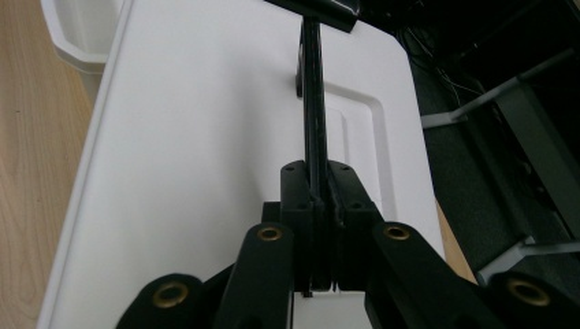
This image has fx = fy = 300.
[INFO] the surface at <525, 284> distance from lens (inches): 2.2
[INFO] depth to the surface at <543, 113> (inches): 50.1
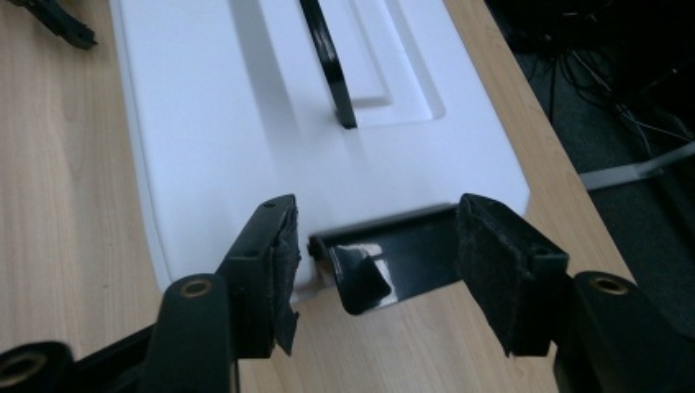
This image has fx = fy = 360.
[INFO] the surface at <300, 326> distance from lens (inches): 10.4
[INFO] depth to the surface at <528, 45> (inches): 54.7
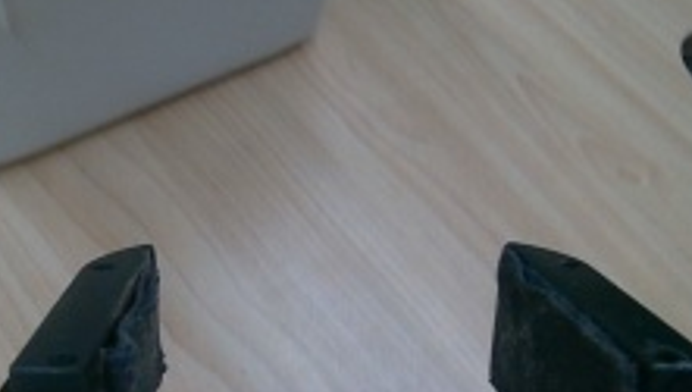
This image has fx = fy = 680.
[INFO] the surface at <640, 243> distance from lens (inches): 10.8
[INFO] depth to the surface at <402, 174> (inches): 10.5
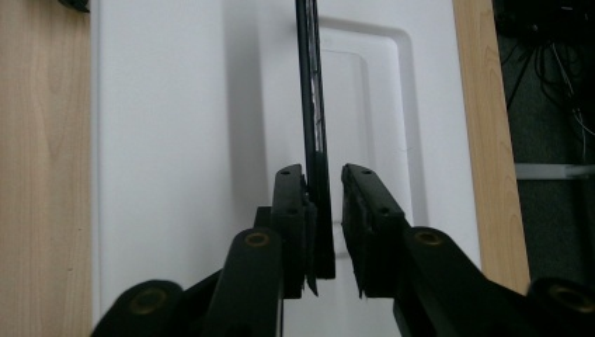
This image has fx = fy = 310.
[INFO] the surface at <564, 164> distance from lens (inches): 50.6
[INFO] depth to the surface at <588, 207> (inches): 52.6
